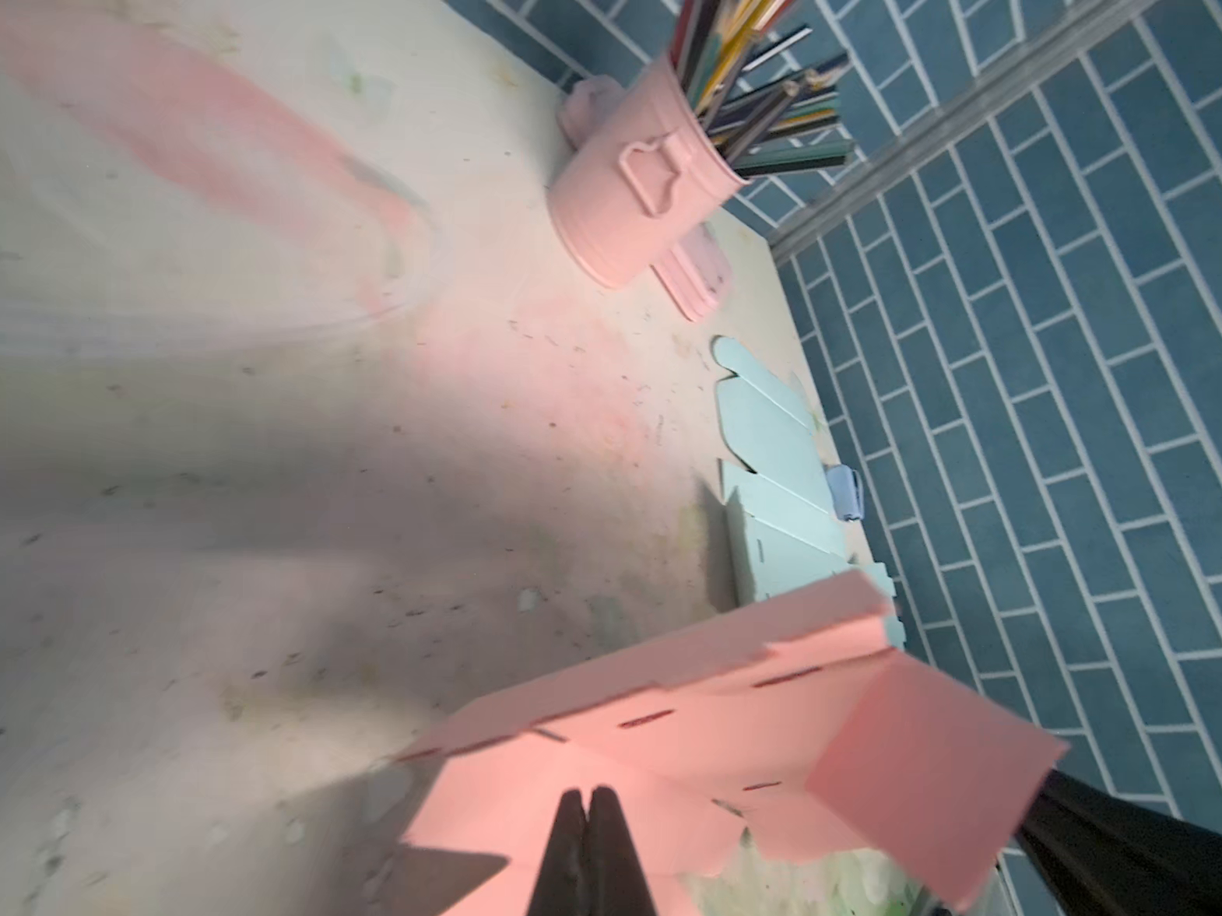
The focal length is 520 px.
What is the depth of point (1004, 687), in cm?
62.6
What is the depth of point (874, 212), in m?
0.715
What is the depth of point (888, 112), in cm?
62.3
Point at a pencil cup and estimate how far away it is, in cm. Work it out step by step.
Position in the image: (647, 177)
Edge pixels: (562, 239), (698, 125)
Span in pixels = √((698 − 562)² + (239 − 125)²) = 177 px
Physical span ≈ 11.5 cm
Distance from the camera = focal length × physical span / span in pixels = 520 × 11.5 / 177 = 33.8 cm
